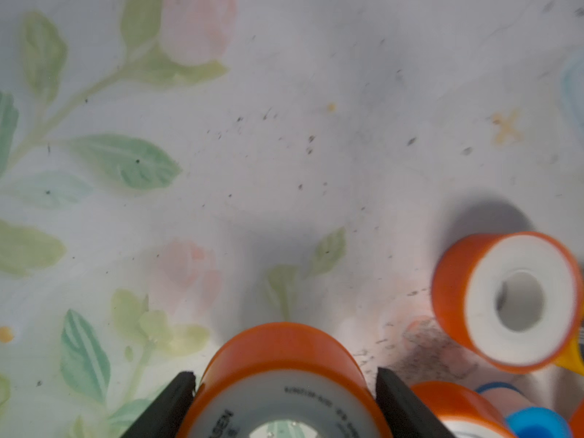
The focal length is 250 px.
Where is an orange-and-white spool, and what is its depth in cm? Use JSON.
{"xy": [507, 292], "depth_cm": 15.6}
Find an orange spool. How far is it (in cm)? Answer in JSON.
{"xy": [463, 409], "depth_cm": 12.6}
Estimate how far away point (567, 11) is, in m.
0.15
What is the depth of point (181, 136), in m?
0.13
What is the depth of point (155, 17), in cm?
12.9
